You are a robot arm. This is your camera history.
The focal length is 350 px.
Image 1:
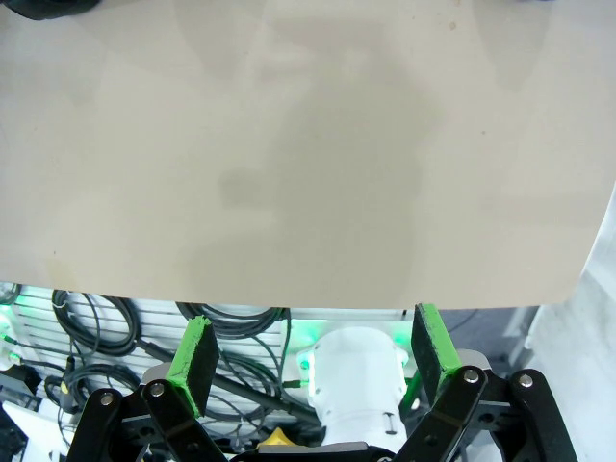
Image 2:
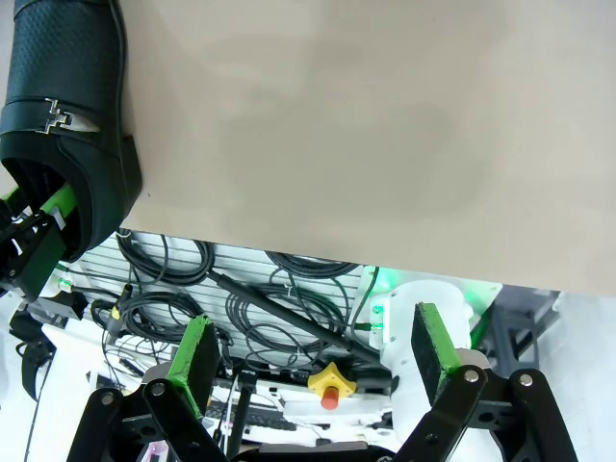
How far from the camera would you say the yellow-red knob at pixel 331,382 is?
709 millimetres.

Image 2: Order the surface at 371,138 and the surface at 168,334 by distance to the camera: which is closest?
The surface at 371,138.

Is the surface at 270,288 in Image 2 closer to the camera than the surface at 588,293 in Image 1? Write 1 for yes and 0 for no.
1

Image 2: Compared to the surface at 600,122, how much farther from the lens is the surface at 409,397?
225 millimetres.

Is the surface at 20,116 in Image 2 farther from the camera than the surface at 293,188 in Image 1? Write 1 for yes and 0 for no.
0

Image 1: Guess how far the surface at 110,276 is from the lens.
322 millimetres.

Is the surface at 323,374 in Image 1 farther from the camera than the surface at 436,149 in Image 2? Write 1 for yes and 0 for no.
1

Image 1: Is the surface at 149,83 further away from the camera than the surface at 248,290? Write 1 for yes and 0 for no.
0

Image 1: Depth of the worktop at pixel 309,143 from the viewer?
259 millimetres.

